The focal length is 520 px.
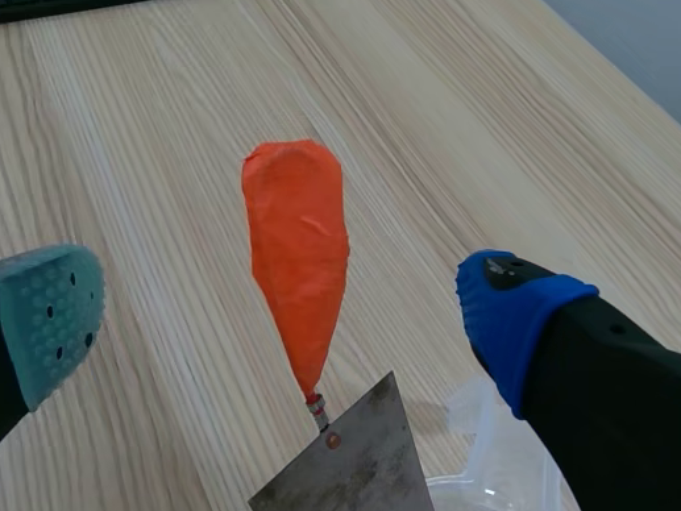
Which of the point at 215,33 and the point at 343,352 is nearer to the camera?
the point at 343,352

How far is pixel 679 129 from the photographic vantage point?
1.251 feet

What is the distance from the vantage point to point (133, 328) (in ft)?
0.806

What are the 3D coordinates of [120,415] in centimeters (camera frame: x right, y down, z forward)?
(-9.8, 7.1, 22.5)

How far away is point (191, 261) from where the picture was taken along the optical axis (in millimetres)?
269

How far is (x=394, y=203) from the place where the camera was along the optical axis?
308 mm

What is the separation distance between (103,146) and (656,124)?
15.07 inches

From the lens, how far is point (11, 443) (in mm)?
213

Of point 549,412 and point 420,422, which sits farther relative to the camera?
point 420,422

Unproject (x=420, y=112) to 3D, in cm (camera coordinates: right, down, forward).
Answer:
(5.4, -9.7, 35.1)

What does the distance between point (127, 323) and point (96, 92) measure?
0.526ft

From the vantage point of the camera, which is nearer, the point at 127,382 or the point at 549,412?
the point at 549,412

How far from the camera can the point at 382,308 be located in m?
0.271

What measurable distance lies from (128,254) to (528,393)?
22.1cm

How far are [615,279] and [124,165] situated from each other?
0.962 feet

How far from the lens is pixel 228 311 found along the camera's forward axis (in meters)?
0.257

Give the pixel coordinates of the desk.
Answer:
(163, 99)

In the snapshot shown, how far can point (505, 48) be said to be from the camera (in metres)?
0.401

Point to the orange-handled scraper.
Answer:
[295,250]
